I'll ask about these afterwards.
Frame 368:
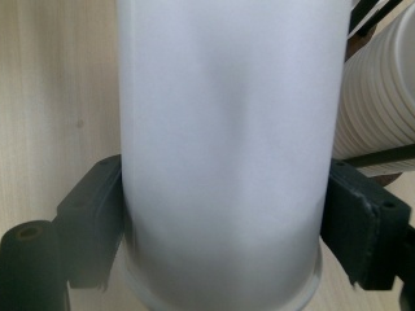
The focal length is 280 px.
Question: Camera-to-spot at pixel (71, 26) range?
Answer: I'd estimate 227 millimeters.

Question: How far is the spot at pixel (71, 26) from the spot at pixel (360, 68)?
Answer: I'd say 217 millimeters.

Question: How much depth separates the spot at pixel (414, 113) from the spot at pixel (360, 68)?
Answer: About 26 millimeters.

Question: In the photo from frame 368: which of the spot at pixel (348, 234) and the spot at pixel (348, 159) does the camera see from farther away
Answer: That would be the spot at pixel (348, 159).

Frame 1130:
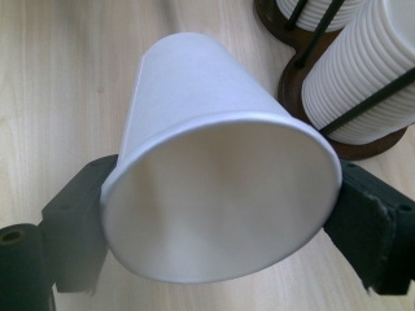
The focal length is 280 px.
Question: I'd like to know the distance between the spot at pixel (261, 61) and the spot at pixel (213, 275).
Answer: It comes to 206 millimeters.

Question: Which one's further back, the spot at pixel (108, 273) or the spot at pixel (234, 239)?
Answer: The spot at pixel (108, 273) is further.

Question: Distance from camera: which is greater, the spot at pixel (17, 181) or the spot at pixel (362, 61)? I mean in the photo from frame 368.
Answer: Probably the spot at pixel (17, 181).

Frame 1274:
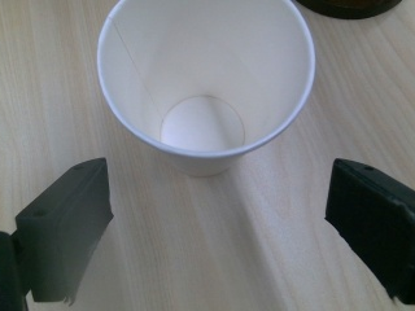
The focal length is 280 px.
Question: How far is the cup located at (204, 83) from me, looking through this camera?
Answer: Close to 175 millimeters.

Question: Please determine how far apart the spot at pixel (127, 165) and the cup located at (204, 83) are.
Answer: 70 millimeters or so.

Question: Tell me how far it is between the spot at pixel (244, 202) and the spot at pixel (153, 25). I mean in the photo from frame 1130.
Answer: My estimate is 210 millimeters.

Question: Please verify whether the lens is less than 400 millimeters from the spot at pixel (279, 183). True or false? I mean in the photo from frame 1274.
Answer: true

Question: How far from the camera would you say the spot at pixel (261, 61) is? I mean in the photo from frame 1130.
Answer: Its depth is about 253 millimeters.

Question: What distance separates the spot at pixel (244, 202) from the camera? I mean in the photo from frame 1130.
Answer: Its depth is about 110 millimeters.

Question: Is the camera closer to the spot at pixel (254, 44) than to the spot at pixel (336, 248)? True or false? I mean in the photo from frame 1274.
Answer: true

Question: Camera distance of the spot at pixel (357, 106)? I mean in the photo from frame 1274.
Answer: Estimated at 191 millimeters.

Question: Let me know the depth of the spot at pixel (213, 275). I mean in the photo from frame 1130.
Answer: Its depth is about 94 millimeters.

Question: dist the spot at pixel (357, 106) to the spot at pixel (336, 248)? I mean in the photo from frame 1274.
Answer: 93 millimeters

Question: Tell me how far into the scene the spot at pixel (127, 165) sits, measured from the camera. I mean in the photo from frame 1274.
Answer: Close to 176 millimeters.

